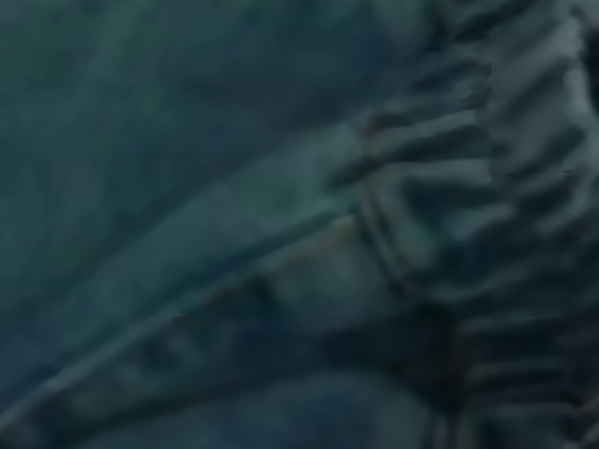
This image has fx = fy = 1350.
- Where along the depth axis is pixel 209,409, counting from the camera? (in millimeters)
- The distance from the camera to pixel 209,409 is 269 mm.
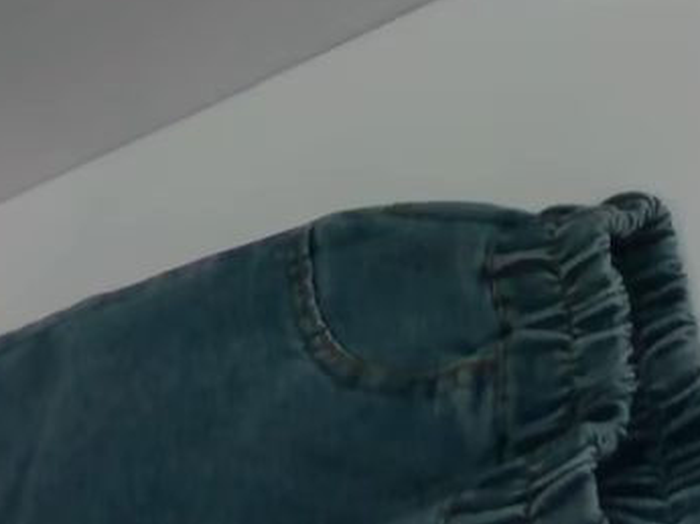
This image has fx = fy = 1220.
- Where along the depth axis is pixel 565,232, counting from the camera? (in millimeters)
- The distance from the camera to pixel 565,232 is 349 mm.
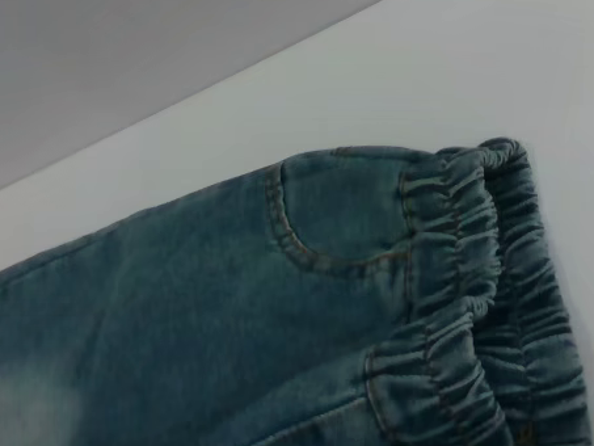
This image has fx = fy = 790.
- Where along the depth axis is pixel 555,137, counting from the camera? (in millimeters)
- The distance from the camera to pixel 555,137 is 336 mm.
